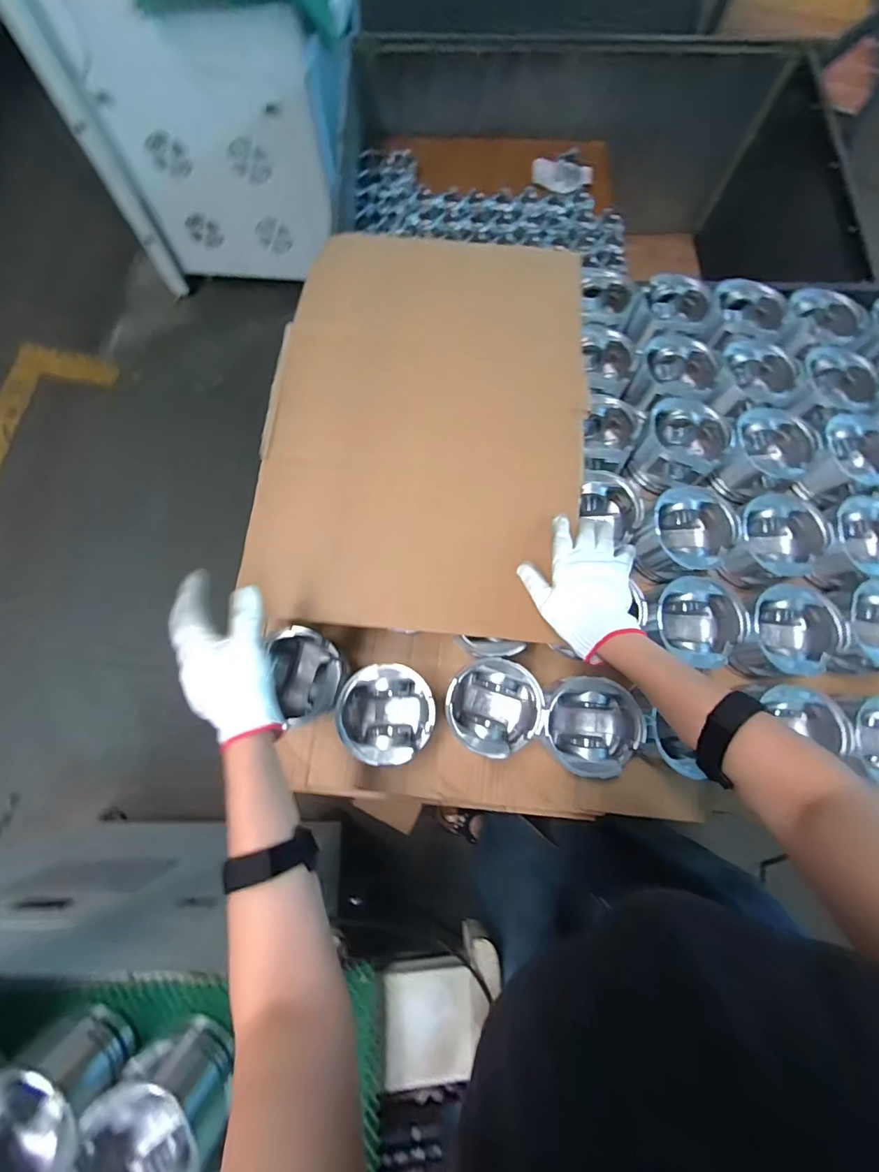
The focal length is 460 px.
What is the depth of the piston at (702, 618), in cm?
57.0
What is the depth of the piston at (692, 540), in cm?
60.1
